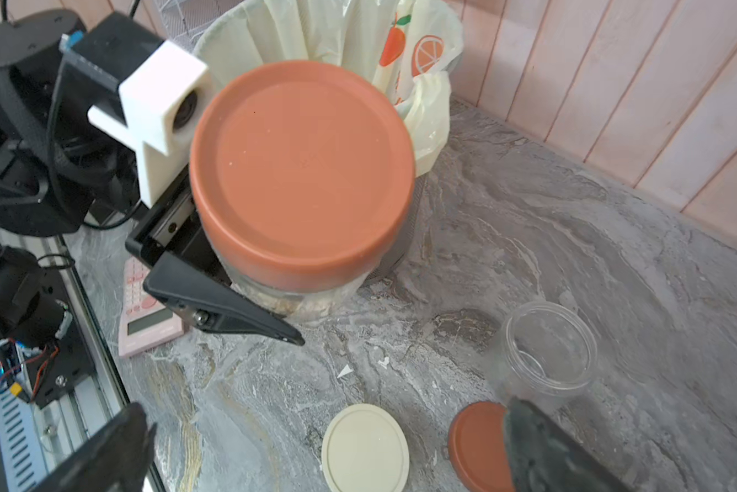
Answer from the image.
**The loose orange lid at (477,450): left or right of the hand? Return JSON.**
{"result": "right"}

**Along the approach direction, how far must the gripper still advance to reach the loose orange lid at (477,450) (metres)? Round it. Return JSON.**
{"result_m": 0.17}

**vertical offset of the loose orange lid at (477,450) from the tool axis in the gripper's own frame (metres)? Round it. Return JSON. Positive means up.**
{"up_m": -0.28}

